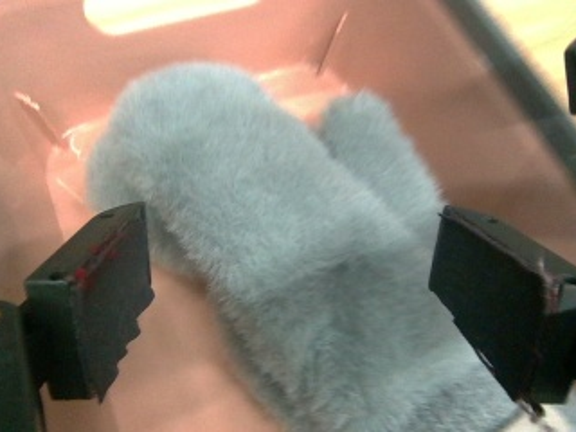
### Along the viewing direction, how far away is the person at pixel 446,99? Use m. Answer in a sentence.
I can't tell, because I don't see any person.

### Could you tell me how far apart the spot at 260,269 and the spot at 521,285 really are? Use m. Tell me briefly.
Somewhere around 0.068 m.

